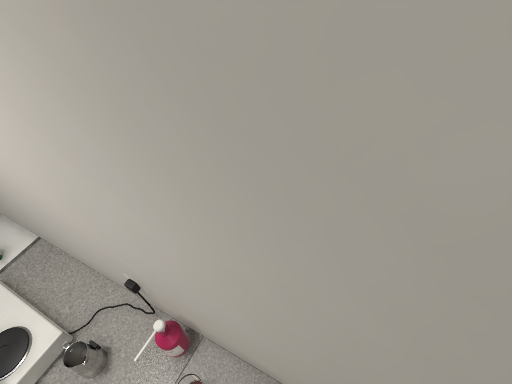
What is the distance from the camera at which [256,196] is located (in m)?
0.24

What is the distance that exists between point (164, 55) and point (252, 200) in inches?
4.84

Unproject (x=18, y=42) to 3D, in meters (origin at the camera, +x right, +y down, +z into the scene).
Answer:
(-0.202, -0.127, 0.250)

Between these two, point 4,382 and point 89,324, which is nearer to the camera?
point 4,382

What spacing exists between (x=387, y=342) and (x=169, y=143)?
296 mm

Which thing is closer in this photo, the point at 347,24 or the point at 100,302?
the point at 347,24

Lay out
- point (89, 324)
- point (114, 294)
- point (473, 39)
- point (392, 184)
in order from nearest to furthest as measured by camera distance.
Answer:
1. point (473, 39)
2. point (392, 184)
3. point (89, 324)
4. point (114, 294)

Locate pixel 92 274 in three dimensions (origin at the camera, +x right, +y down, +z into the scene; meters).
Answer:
(-0.642, 0.324, 1.154)

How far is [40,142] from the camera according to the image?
15.95 inches

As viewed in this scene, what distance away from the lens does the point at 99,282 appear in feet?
3.70

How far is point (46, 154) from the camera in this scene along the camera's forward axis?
1.410 feet

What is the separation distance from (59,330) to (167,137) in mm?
1023

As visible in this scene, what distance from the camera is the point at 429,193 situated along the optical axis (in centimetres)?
15.4

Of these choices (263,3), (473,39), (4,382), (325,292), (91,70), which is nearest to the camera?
(473,39)

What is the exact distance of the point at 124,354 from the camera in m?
0.94

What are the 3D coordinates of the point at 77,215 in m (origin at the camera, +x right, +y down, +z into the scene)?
(-0.376, 0.050, 0.620)

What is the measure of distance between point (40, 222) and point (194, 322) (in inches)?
24.41

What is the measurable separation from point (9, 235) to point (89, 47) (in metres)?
1.54

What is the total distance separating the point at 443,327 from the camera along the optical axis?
0.777 ft

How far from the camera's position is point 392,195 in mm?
168

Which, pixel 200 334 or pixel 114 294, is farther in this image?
pixel 114 294

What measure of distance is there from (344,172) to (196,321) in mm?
793

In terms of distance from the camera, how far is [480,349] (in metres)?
0.23
